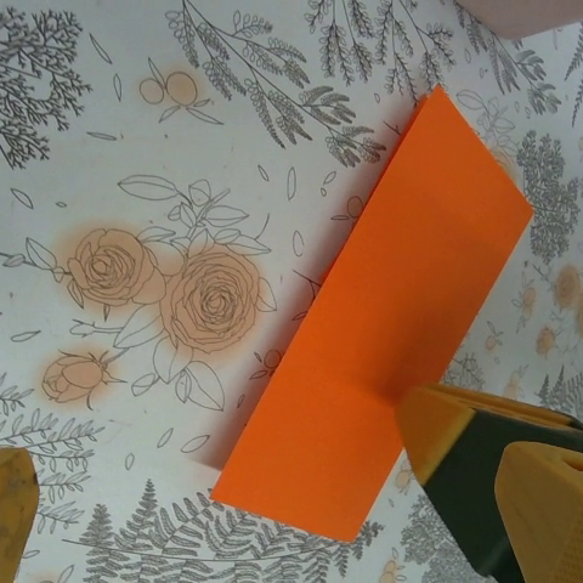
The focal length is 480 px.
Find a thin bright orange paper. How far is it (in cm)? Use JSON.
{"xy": [422, 260], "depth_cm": 22.3}
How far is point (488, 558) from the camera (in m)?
0.16
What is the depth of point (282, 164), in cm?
19.1
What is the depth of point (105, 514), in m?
0.18
